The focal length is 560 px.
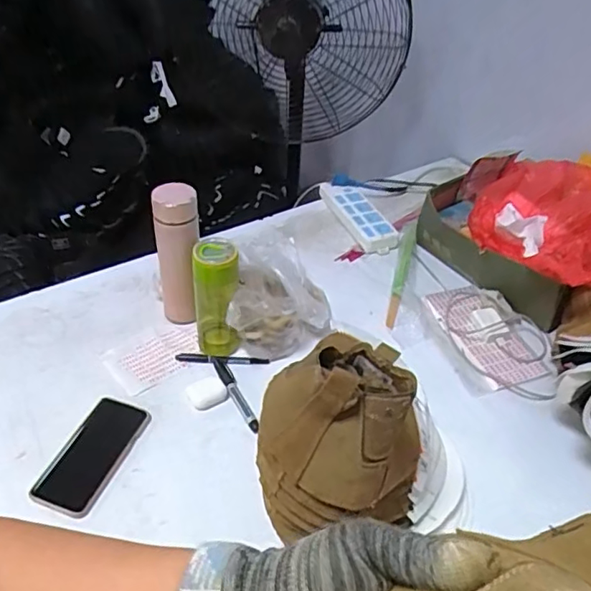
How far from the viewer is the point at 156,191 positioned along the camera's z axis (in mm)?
808

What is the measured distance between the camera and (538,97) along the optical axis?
1511 millimetres

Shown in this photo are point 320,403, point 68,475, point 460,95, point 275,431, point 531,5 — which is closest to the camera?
point 320,403

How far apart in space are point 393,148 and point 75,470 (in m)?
1.262

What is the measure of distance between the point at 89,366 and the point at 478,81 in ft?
3.983

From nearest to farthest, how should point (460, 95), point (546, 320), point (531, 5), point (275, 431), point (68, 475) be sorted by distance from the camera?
point (275, 431) < point (68, 475) < point (546, 320) < point (531, 5) < point (460, 95)

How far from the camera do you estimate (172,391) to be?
2.743ft

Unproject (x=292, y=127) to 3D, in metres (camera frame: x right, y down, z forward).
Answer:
(-0.008, -0.533, 1.791)

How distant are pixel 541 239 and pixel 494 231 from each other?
8.9 centimetres

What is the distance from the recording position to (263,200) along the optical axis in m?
2.026

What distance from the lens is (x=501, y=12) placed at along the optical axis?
1.352 m

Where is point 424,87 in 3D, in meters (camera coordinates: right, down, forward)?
(0.342, -0.551, 1.493)

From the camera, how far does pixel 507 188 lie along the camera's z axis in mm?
1090

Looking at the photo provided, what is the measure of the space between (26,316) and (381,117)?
106.7 centimetres

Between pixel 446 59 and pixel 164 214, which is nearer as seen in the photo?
pixel 164 214

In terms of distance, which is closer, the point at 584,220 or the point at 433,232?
the point at 584,220

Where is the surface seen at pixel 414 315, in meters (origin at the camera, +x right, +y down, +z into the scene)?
(0.209, 0.036, 0.993)

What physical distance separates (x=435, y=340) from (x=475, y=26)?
2.852ft

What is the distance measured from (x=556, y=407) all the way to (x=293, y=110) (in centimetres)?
118.2

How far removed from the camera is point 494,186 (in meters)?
1.094

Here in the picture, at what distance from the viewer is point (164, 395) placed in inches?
32.78

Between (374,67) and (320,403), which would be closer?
(320,403)

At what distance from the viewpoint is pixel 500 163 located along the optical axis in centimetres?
115.5
